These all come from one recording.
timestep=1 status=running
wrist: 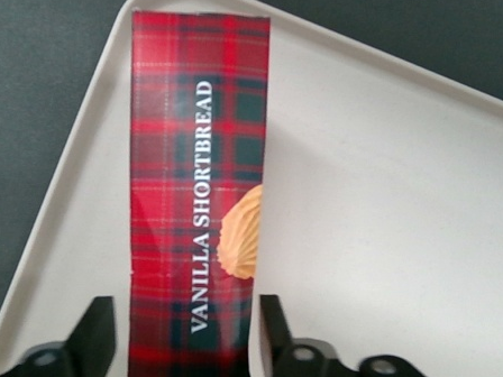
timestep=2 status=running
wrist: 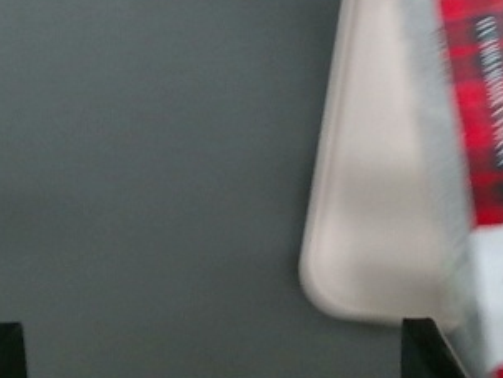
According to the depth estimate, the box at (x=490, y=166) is 31 cm from the camera.
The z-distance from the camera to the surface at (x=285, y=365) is 44 cm.
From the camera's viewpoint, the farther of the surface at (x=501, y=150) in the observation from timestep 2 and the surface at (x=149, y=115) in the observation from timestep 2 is the surface at (x=149, y=115) in the observation from timestep 2.
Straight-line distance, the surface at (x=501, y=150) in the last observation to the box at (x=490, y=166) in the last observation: 1 cm.
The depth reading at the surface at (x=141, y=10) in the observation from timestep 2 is 39 cm.
